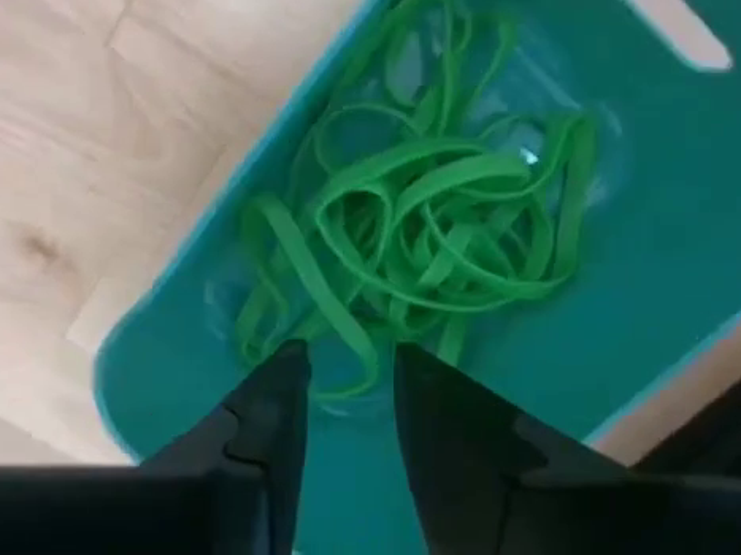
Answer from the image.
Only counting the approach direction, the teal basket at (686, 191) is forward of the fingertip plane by 3.2 cm.
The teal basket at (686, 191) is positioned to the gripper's right.
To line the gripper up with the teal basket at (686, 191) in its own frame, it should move 8.5 cm right and 3.0 cm up.
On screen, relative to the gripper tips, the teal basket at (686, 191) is higher.
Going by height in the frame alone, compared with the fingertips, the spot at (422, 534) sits lower.
